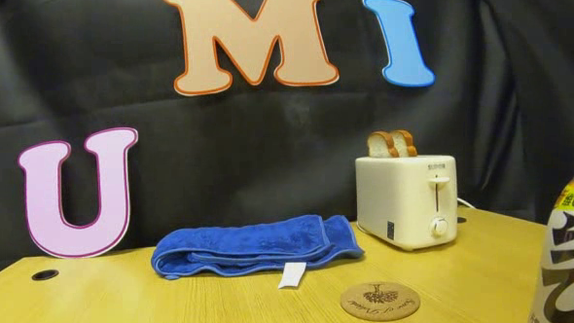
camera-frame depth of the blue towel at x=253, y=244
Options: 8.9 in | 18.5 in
18.5 in
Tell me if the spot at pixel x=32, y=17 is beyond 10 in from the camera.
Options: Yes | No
Yes
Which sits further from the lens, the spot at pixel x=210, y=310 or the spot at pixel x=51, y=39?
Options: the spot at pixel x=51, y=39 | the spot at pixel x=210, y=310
the spot at pixel x=51, y=39
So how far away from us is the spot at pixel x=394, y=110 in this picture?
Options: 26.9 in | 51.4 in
26.9 in
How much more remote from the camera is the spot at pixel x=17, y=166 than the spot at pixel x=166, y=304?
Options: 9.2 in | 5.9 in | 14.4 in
5.9 in
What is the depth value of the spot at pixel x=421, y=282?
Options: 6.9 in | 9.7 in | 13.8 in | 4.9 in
13.8 in
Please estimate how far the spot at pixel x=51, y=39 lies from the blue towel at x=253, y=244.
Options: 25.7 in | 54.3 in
25.7 in
